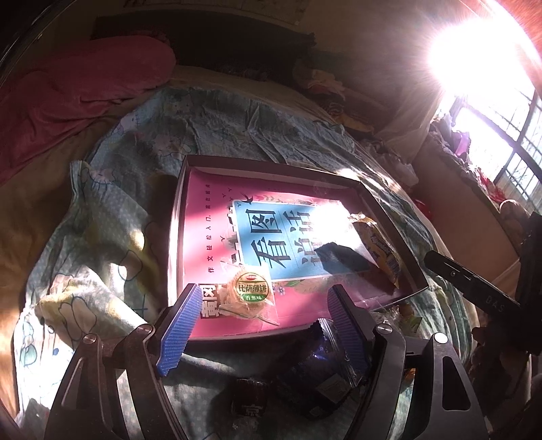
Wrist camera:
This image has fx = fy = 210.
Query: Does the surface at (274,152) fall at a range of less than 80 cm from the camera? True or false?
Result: True.
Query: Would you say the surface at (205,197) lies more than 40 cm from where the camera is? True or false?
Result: False.
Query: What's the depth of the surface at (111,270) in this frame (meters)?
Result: 0.145 m from the camera.
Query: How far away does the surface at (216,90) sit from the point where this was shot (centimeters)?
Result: About 47.5 cm.
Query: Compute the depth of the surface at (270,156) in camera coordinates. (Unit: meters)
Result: Somewhere near 0.371 m.
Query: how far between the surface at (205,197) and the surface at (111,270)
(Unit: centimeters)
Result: The distance is about 14.1 cm.
